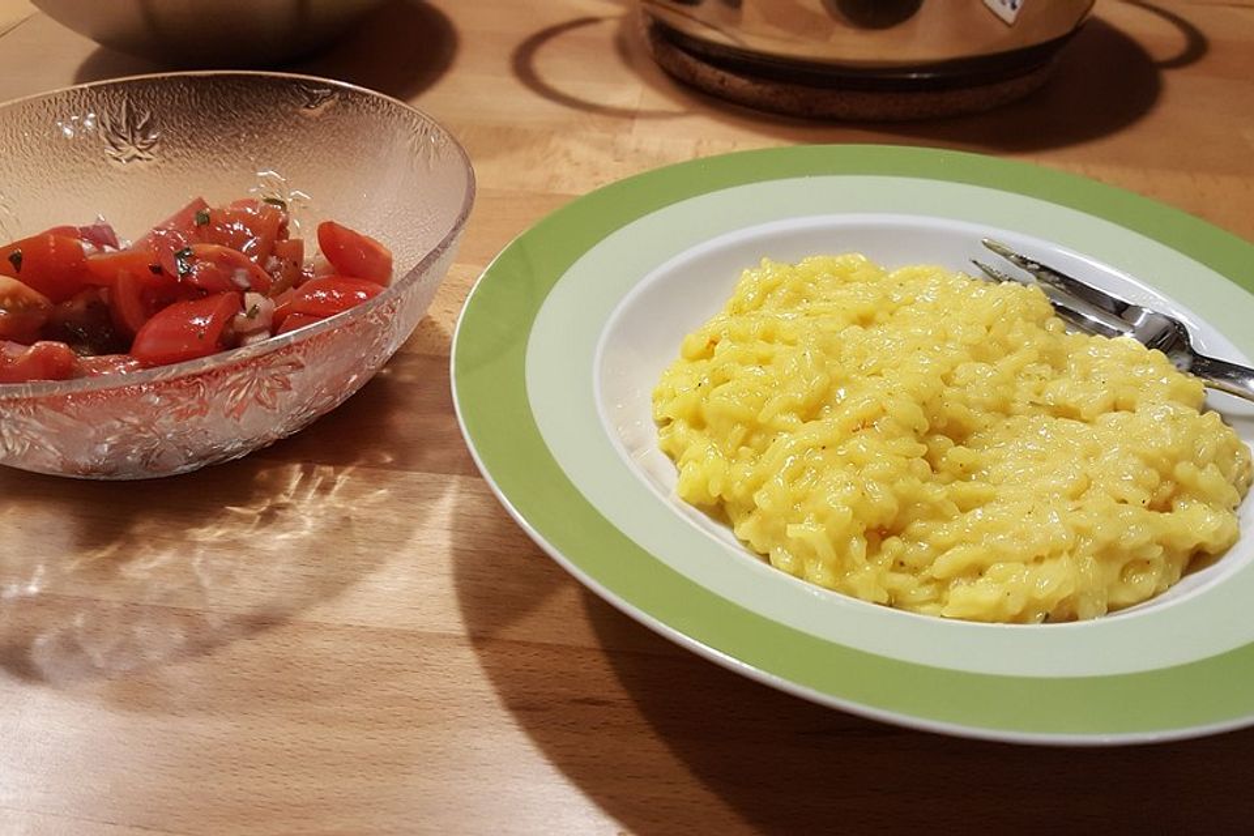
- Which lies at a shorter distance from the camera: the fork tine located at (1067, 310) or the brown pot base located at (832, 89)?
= fork tine
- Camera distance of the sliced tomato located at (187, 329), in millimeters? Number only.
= 454
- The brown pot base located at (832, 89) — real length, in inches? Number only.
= 6.4
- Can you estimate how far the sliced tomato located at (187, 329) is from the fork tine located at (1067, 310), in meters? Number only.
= 0.272
